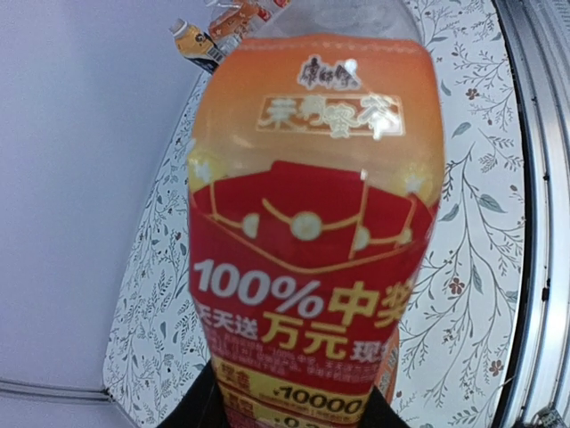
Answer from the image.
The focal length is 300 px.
1. Say the depth of point column 516, row 124. Give it in centimeters.
26.9 cm
2. Identify the one closer to the camera: point column 175, row 372 or point column 457, row 248.
point column 457, row 248
3. Depth reading at point column 480, row 198, in centimeters?
27.4 cm
4. I need to know which is nearer the camera, point column 153, row 33 or point column 111, row 15.
point column 111, row 15
5. I'm wondering how far point column 480, row 198 is from point column 516, row 124. Give it in centimeters.
10.6 cm
6. How far from the camera would you say point column 51, row 137 is, in centimeters?
49.2 cm
